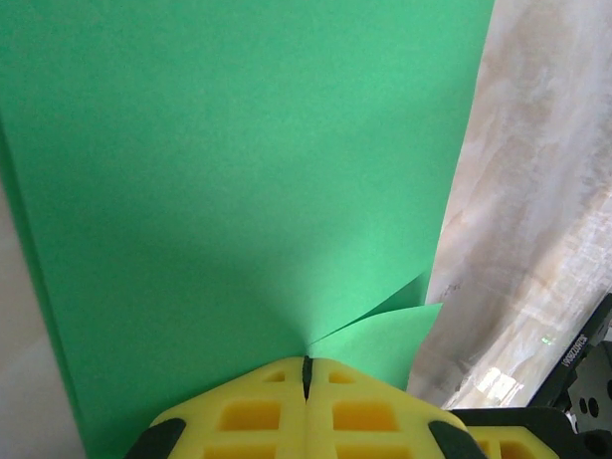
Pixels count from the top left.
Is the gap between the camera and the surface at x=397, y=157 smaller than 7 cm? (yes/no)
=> no
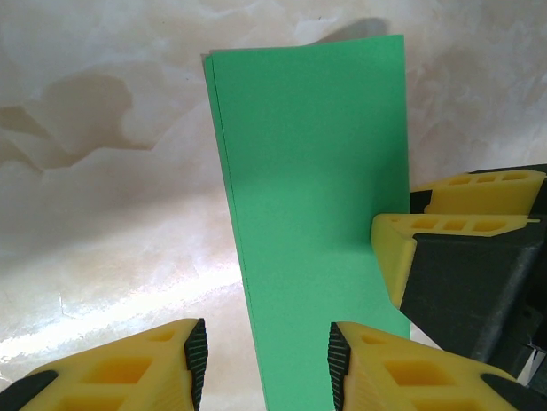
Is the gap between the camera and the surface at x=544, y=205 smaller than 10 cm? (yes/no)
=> no
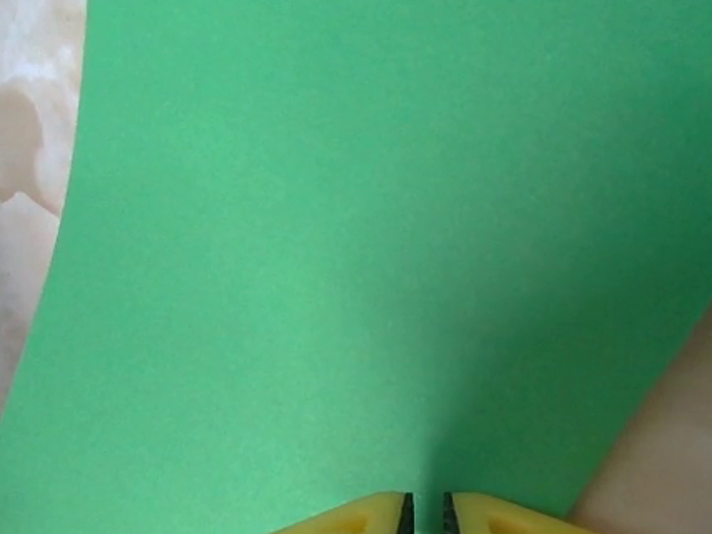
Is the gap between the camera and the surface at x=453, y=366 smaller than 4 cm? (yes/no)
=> no
